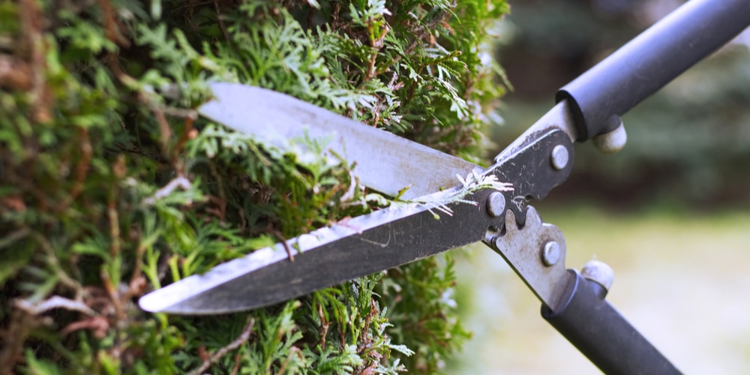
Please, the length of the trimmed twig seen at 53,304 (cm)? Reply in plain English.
It comes to about 5.0 centimetres.
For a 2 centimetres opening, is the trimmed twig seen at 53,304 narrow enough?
Yes.
